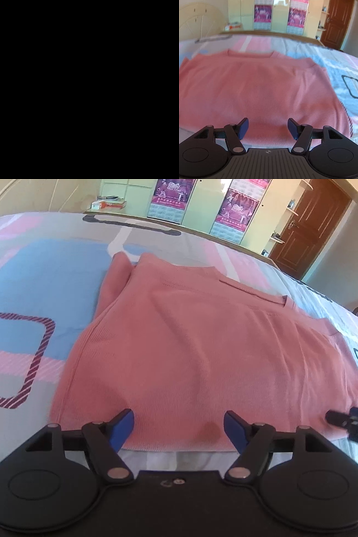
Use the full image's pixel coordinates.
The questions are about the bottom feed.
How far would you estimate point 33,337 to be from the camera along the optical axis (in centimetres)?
17.2

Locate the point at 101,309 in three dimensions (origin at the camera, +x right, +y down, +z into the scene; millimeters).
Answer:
(-83, -52, 206)

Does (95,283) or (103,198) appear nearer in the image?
(95,283)

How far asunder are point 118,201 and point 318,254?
3136mm

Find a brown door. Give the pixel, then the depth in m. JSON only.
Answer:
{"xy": [314, 225], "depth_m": 2.175}

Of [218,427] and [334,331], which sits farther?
[334,331]

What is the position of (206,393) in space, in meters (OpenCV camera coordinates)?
(0.026, 0.033, 0.184)

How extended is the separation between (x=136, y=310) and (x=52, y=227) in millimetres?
357

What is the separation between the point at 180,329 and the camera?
0.727 ft

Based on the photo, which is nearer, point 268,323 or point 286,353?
point 286,353

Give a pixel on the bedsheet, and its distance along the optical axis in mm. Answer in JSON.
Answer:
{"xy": [27, 288], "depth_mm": 208}

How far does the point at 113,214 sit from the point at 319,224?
2.99 m

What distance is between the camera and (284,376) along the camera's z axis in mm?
225

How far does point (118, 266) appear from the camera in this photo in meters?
0.24

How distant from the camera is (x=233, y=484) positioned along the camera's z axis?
5.3cm

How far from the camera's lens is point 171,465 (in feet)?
0.48

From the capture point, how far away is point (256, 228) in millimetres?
2024

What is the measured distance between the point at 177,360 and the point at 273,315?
0.21 m

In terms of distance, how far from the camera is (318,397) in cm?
22.9
